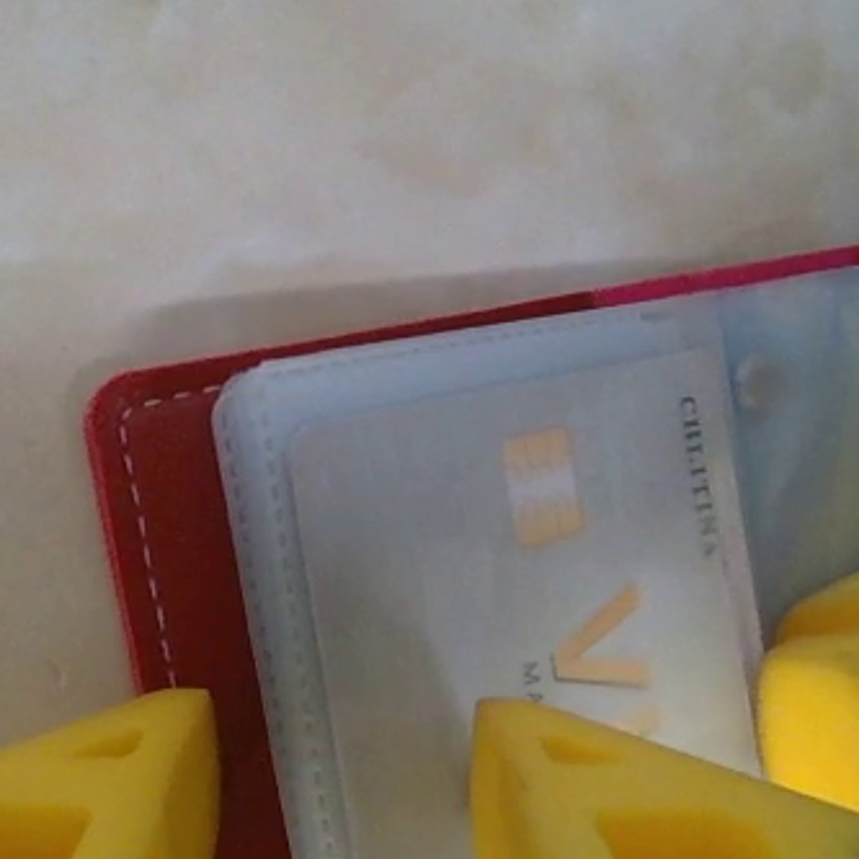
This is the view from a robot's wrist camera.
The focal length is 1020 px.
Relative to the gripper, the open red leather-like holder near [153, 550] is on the left.
